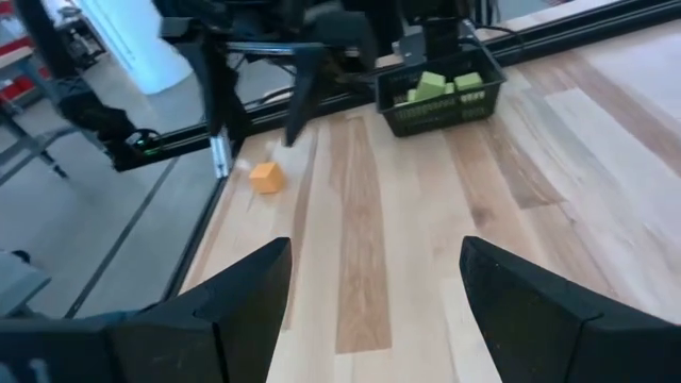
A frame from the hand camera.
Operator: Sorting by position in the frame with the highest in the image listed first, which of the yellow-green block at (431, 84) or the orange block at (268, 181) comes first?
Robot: the yellow-green block
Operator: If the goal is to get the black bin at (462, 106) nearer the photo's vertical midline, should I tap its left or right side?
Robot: right
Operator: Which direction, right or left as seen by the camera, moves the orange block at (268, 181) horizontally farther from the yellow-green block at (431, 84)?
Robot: left
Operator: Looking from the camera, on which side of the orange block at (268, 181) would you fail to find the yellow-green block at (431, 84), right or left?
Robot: left
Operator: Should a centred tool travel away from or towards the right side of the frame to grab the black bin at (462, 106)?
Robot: towards
